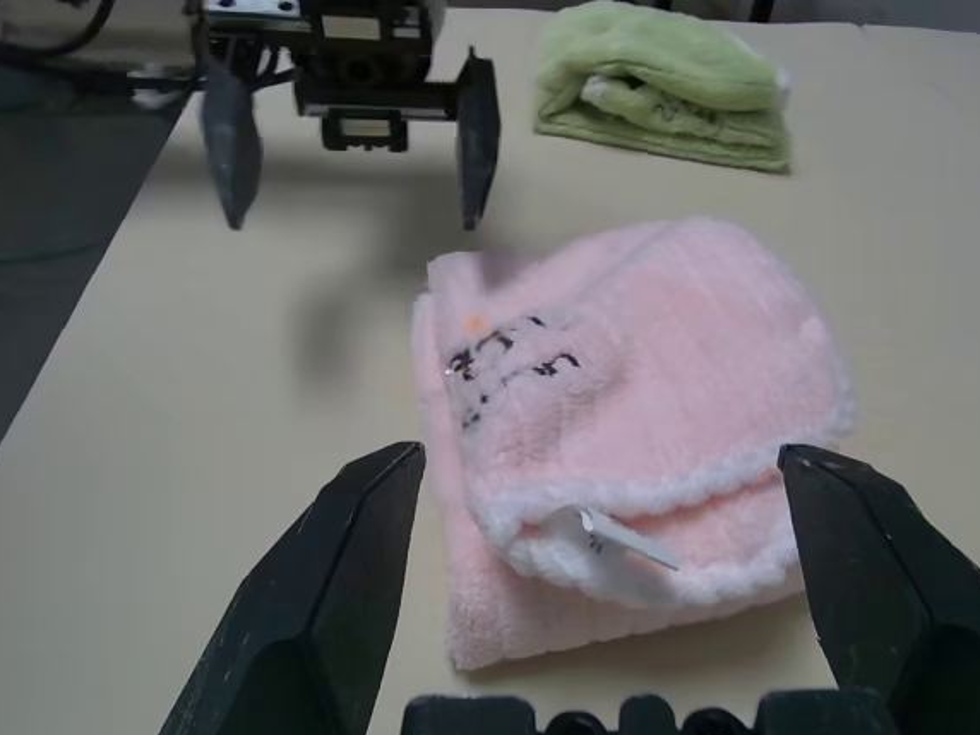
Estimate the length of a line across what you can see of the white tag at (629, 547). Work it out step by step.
Physical span ~ 3.5 cm
Opposite edges: (556, 512), (675, 570)
Apparent span = sqrt((675 - 556)**2 + (570 - 512)**2) = 132 px
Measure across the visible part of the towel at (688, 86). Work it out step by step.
Physical span ~ 15.5 cm
Opposite edges: (540, 60), (783, 103)
Apparent span = sqrt((783 - 540)**2 + (103 - 60)**2) = 247 px
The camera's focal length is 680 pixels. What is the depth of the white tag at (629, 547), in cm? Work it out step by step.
Depth = focal length * physical span / apparent span = 680 * 3.5 / 132 = 18.0 cm
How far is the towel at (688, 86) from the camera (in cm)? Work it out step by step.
Depth = focal length * physical span / apparent span = 680 * 15.5 / 247 = 42.7 cm
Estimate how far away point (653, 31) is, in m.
0.428
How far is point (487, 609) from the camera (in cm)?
18.9
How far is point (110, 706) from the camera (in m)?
0.173
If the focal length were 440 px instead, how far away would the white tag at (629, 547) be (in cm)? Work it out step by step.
Depth = focal length * physical span / apparent span = 440 * 3.5 / 132 = 11.7 cm
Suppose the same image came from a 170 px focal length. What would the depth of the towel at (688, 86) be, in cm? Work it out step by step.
Depth = focal length * physical span / apparent span = 170 * 15.5 / 247 = 10.7 cm
